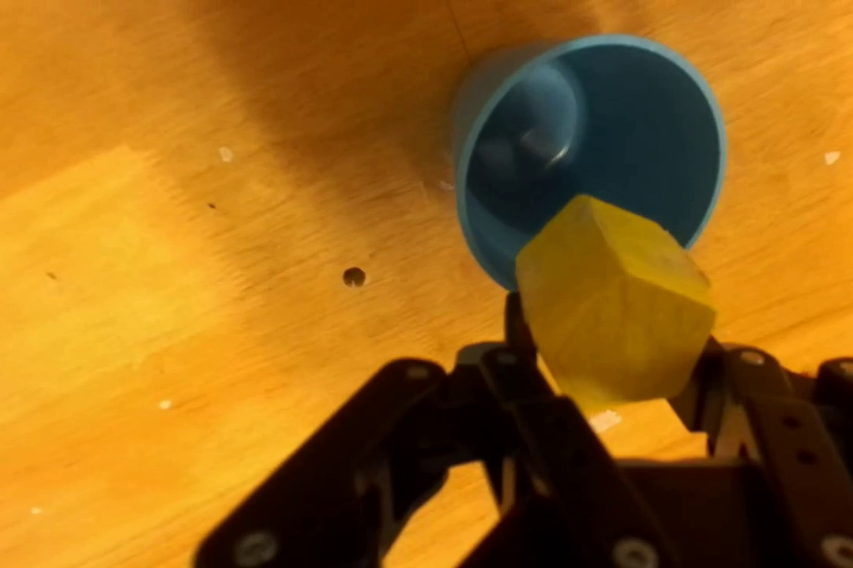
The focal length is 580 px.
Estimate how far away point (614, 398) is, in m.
0.130
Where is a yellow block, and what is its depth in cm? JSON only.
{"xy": [618, 308], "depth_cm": 12.2}
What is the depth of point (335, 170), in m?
0.228
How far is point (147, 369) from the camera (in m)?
0.248
